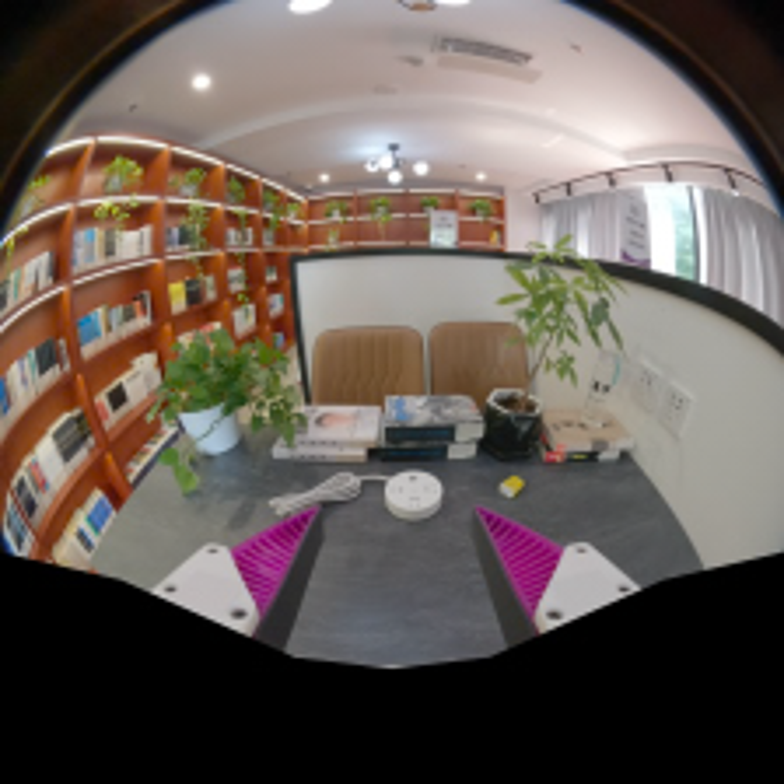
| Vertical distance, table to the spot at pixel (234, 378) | 19 centimetres |
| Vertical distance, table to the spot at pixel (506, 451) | 3 centimetres |
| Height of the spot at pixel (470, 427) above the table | 8 centimetres |
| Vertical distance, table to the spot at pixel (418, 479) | 3 centimetres |
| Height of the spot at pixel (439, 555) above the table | 0 centimetres |
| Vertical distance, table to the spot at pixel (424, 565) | 0 centimetres |
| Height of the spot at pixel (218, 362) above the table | 23 centimetres |
